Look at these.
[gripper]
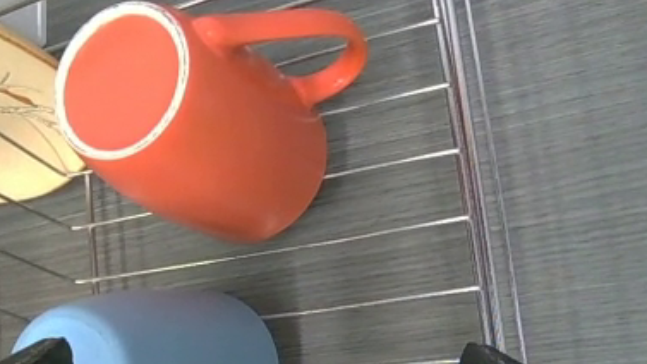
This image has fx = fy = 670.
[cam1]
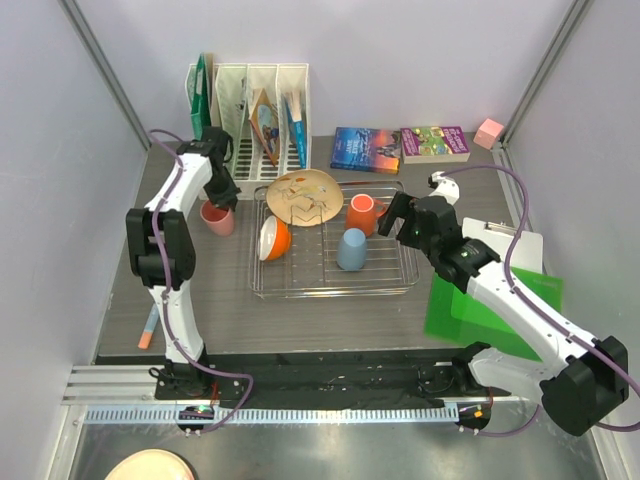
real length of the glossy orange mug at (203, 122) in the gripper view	4.6 in
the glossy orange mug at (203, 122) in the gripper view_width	3.0 in
